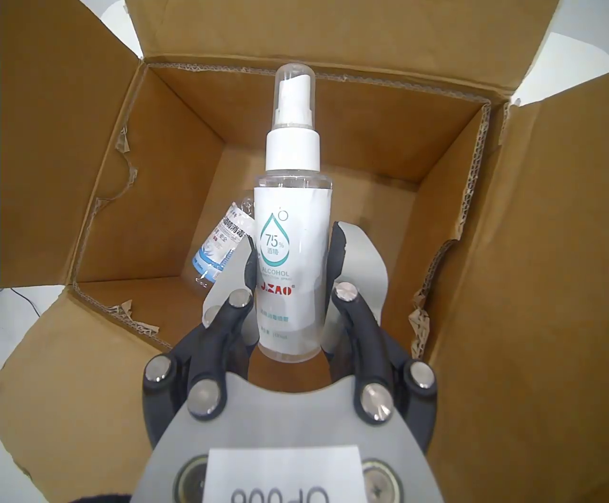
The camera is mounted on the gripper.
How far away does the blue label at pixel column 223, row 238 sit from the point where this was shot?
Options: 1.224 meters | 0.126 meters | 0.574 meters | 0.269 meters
0.269 meters
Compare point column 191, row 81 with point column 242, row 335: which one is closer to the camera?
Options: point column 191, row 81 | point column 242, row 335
point column 242, row 335
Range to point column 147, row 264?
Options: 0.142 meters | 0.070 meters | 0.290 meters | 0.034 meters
0.290 meters
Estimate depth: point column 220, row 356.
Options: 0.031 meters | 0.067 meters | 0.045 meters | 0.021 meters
0.067 meters
